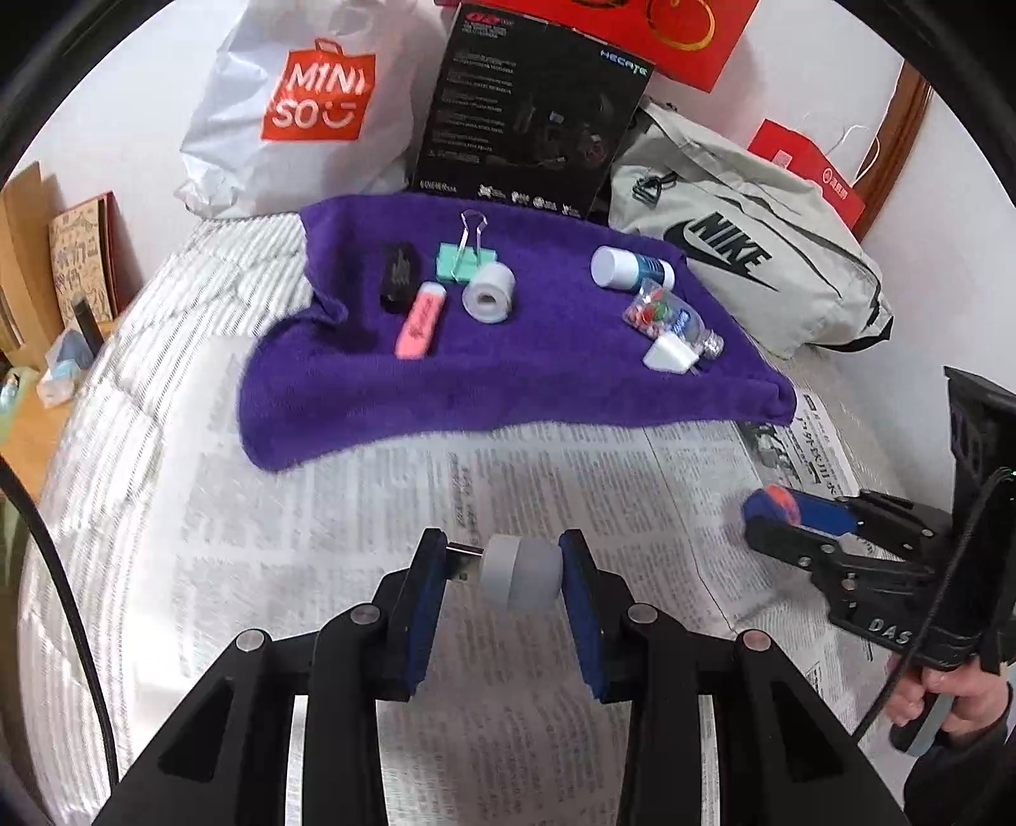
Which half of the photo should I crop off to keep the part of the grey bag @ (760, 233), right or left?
left

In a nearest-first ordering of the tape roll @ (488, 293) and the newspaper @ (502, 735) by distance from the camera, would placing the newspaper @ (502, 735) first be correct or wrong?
correct

